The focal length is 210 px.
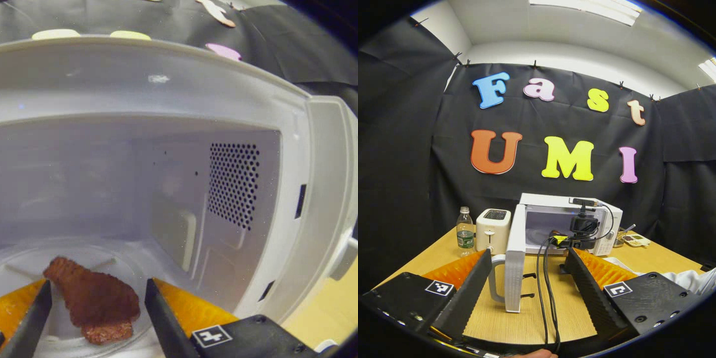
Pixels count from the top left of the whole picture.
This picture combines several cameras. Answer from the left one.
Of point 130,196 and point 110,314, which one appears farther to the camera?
point 130,196

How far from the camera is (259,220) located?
0.435 feet

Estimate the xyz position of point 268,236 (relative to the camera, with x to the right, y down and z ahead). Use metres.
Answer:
(0.064, 0.039, 0.126)

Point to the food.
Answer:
[97, 300]

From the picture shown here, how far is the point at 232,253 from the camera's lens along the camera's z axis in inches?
5.96

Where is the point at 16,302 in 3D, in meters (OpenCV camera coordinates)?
(-0.086, 0.082, 0.071)

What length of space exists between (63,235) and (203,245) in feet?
0.78

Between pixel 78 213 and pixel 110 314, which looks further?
pixel 78 213

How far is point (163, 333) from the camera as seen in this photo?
0.08 meters

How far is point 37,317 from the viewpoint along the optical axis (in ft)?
0.24

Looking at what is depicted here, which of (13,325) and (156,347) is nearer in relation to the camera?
(13,325)

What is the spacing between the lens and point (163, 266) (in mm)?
243

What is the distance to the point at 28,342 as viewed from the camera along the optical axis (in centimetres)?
4.9

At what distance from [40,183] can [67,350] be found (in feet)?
0.87

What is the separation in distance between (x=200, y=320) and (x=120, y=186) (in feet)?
0.88

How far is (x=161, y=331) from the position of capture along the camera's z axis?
87 mm

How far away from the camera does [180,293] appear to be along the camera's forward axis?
0.12 metres

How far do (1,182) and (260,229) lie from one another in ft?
1.10
